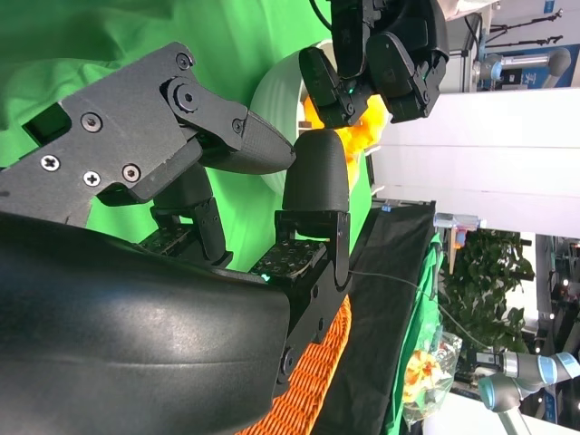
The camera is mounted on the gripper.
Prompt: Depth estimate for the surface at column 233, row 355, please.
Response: approx. 3.5 inches

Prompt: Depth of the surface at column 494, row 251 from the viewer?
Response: approx. 160.3 inches

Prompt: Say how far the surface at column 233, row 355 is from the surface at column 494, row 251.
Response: approx. 182.6 inches

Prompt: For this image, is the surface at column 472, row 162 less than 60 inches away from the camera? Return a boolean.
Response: false

